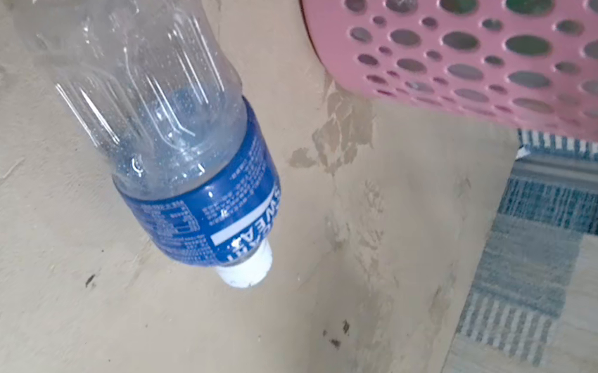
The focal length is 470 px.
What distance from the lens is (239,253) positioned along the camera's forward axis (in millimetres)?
196

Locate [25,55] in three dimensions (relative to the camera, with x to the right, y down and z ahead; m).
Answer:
(-0.100, -0.046, 0.154)

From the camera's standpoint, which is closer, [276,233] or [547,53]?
[547,53]

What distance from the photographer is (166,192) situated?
0.17 m

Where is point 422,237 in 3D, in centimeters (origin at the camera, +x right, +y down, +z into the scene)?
(12.1, 4.8, 57.0)

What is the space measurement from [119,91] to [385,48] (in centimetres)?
17.6

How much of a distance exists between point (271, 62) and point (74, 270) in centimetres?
16.0

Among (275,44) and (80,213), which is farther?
(275,44)

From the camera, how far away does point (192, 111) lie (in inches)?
5.97

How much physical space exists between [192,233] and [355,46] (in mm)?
157

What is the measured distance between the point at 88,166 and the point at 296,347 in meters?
0.24

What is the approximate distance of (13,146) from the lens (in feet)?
0.52

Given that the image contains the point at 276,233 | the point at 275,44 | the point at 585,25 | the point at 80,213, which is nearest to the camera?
the point at 80,213

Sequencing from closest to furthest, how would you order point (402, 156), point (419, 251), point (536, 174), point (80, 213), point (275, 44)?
point (80, 213) < point (275, 44) < point (402, 156) < point (419, 251) < point (536, 174)

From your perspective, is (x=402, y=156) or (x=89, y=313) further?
(x=402, y=156)

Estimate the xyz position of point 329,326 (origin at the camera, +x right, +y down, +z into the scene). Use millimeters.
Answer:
(19, 108, 425)

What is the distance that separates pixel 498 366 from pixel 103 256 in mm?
713

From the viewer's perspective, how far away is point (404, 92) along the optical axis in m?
0.31

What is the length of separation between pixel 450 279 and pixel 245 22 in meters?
0.52

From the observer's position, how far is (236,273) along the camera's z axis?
9.00 inches

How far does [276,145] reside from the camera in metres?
0.30

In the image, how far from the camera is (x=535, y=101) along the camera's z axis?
0.836 ft

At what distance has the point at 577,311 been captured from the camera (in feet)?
2.61
